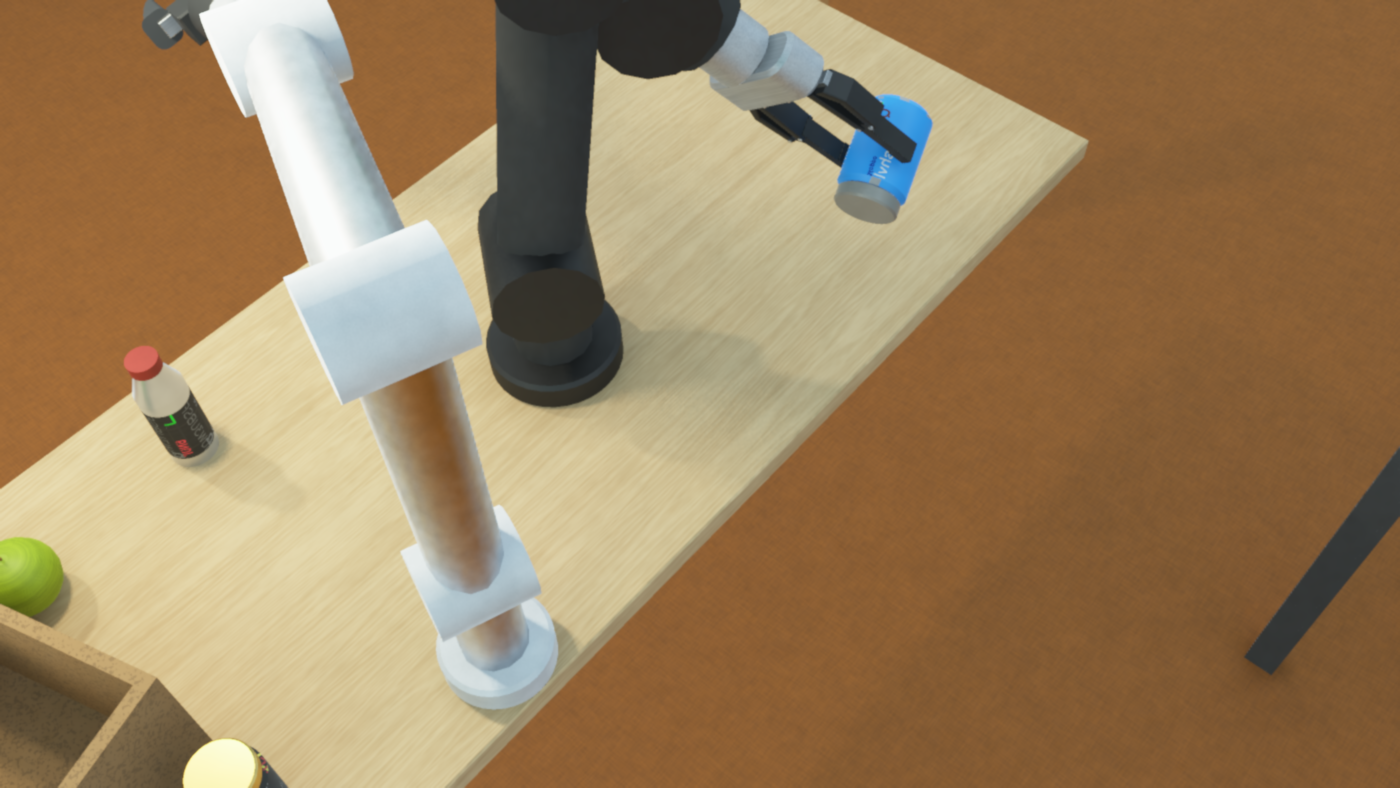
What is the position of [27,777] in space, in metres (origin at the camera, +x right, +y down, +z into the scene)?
(-0.564, 0.322, 1.107)

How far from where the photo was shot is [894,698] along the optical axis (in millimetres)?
2092

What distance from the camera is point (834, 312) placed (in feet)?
4.525

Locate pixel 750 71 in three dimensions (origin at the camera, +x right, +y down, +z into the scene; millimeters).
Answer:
(42, -270, 1105)

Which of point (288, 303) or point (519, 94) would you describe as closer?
point (519, 94)

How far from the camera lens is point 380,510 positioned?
4.111ft

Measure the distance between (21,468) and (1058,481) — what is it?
185.9cm

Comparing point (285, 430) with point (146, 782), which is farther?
point (285, 430)

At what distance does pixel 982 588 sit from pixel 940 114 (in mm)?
941

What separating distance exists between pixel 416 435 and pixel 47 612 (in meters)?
0.606

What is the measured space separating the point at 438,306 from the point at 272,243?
2.122m

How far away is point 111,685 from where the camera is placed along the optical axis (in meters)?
1.012

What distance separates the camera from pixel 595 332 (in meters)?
1.327

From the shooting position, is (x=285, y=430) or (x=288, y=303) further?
(x=288, y=303)

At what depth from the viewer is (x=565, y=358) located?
1.300 m

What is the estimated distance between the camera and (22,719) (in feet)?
3.729

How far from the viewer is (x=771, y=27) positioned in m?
1.646
